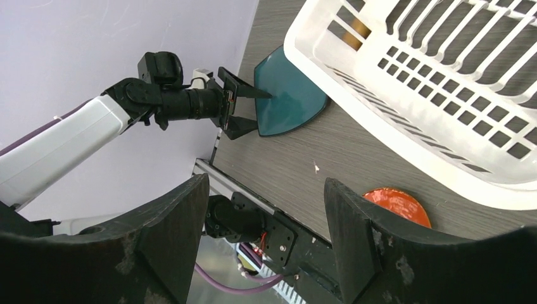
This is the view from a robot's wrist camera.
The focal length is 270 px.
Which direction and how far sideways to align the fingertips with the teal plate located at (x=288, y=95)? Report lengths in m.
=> right: 0.037
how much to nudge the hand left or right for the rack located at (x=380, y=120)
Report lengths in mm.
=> right: 102
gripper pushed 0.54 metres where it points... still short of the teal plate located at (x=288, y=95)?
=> No.
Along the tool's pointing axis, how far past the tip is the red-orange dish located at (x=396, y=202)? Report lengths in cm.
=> 9.2
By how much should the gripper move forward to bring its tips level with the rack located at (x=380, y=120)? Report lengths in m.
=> 0.097
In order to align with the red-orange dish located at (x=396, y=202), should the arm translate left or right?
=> right
